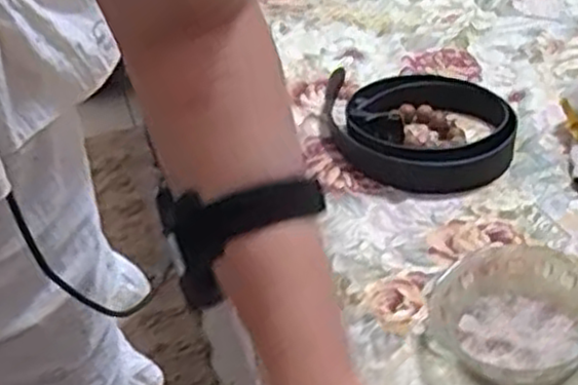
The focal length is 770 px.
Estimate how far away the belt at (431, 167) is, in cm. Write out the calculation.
Endpoints: (321, 117), (516, 135)
Actual size ≈ 20.6 cm
Apparent size = √((516 − 321)² + (135 − 117)²) = 196 px
Depth = focal length × actual size / apparent size = 770 × 20.6 / 196 = 80.9 cm
